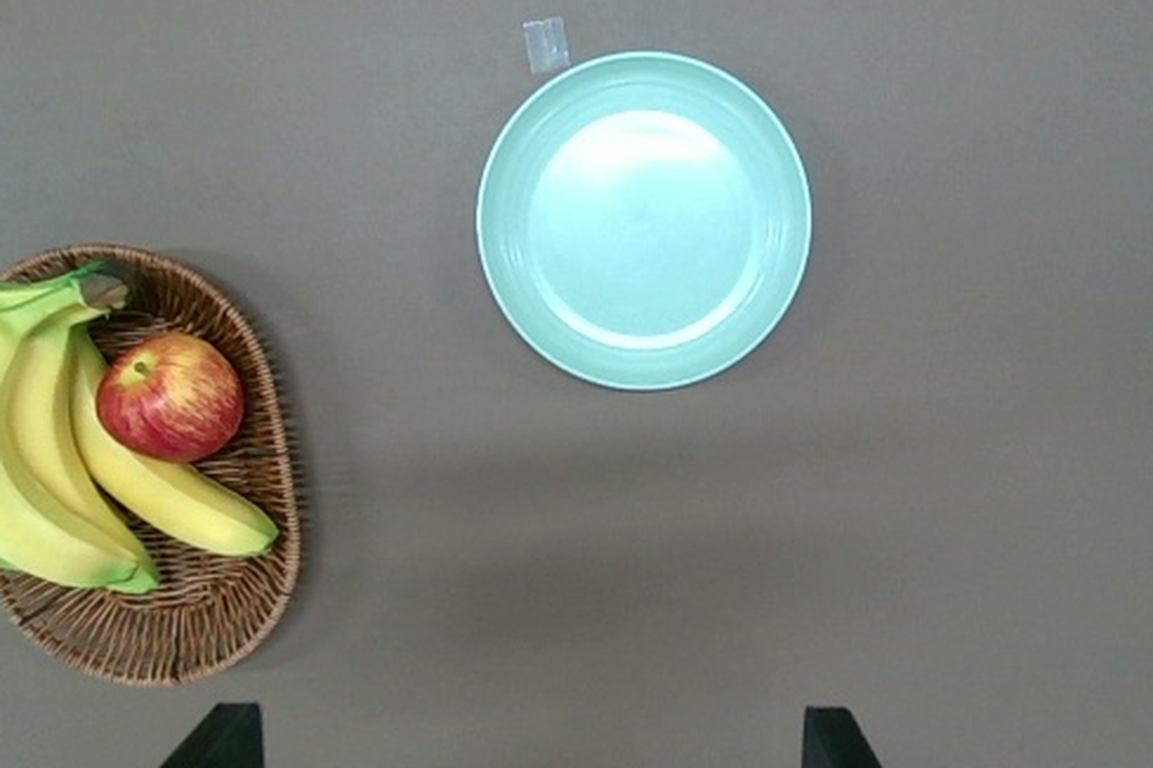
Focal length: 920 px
The longer of the mint-green plate at pixel (642, 199) and the red-yellow apple in real life is the mint-green plate.
Since the mint-green plate at pixel (642, 199) won't move, the wicker basket at pixel (218, 606) must go to the right in the image to meet it.
Since the red-yellow apple won't move, the mint-green plate at pixel (642, 199) must go to the left in the image to meet it.
Vertical direction in the photo, the red-yellow apple to the wicker basket at pixel (218, 606): down.
Vertical direction of the red-yellow apple from the mint-green plate at pixel (642, 199) in the frame: down
